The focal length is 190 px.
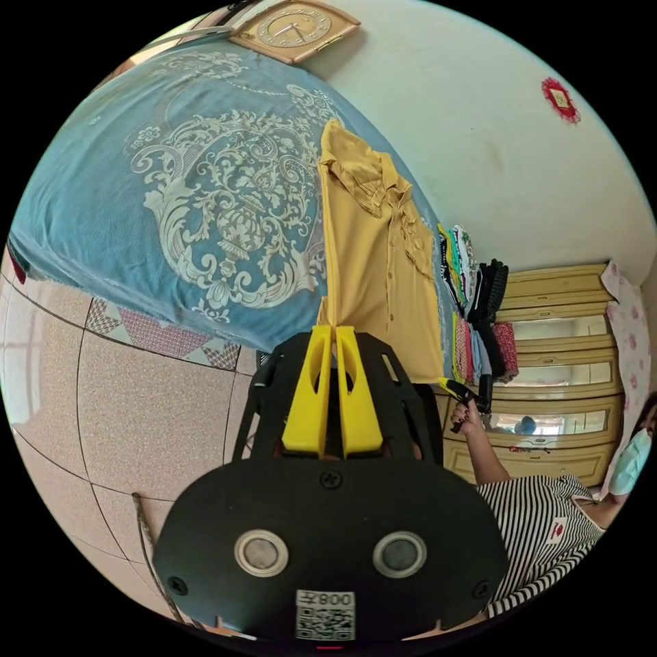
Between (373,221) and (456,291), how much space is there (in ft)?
3.06

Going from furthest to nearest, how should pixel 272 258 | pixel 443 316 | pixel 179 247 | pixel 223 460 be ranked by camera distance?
pixel 443 316 > pixel 223 460 > pixel 272 258 > pixel 179 247

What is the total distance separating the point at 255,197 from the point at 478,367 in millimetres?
1582

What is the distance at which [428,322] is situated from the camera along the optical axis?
71.1 cm

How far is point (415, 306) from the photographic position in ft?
2.09

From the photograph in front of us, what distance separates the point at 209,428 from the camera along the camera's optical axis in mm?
679

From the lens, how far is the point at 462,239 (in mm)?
967

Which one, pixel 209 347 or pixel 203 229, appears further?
pixel 209 347

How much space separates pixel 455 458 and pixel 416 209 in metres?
2.08

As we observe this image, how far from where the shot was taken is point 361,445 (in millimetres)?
62

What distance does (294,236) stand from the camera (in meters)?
0.31

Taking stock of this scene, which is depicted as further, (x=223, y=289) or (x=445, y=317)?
(x=445, y=317)

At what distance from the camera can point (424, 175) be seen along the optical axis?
0.83 meters

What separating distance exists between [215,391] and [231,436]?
234 mm

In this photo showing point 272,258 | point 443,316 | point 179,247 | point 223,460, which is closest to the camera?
point 179,247

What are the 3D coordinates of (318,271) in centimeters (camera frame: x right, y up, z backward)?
(-2.4, 11.8, -33.9)

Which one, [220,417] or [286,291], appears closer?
[286,291]

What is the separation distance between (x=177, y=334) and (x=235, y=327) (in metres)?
0.56

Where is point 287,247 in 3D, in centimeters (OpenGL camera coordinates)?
(-7.4, 14.8, -29.8)

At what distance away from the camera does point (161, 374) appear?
1.848 ft

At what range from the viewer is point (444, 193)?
0.92m

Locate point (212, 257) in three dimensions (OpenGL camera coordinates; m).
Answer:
(-0.159, 0.104, -0.215)

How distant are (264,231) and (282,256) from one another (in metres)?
0.05
